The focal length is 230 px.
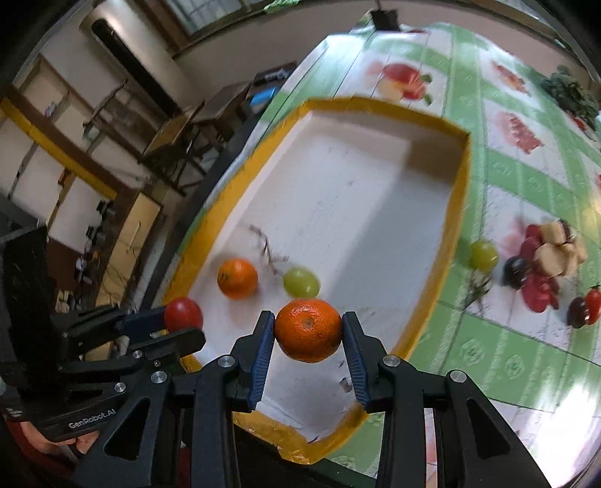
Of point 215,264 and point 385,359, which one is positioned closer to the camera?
point 385,359

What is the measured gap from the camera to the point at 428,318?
11.4 centimetres

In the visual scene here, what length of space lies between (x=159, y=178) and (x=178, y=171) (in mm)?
245

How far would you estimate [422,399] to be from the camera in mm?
56

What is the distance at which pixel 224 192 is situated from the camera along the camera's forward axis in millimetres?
200

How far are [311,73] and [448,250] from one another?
12.26 inches

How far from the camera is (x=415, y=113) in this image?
16.9 cm

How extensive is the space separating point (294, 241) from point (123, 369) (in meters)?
0.17

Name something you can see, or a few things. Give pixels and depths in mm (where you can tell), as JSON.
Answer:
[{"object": "small tomato", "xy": [593, 300]}, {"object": "green grape", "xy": [301, 282], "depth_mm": 171}, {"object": "red tomato", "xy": [183, 313], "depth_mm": 135}]

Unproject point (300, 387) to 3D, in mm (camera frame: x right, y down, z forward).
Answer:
(-5, 102, 162)

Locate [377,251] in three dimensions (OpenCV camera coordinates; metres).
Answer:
(0.058, -0.005, 0.182)

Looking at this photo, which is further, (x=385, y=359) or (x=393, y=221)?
(x=393, y=221)

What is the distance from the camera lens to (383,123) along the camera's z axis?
203 mm

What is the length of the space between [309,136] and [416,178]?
0.13 meters

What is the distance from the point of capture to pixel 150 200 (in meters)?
1.31

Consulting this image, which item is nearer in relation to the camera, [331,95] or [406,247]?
[406,247]

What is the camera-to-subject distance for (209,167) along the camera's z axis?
1489 mm

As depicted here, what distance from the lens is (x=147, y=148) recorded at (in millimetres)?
1126
